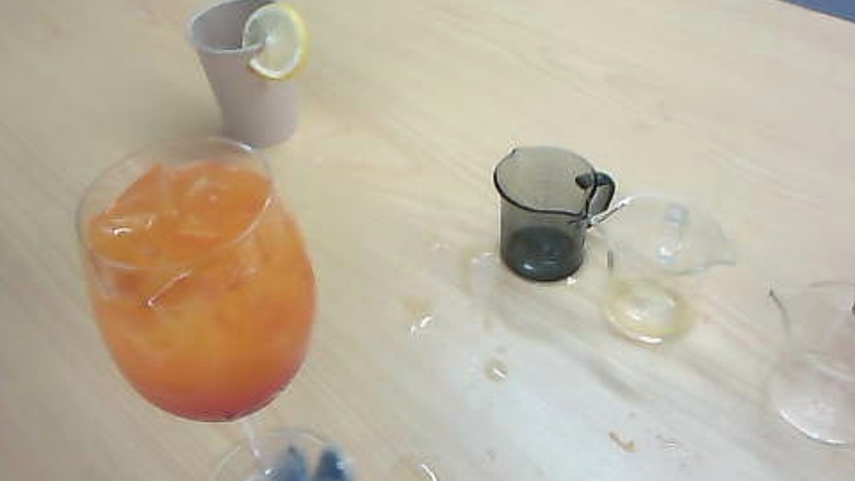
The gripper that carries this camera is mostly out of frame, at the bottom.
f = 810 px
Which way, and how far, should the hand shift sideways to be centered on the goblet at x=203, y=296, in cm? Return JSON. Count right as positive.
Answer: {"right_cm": -5.1}
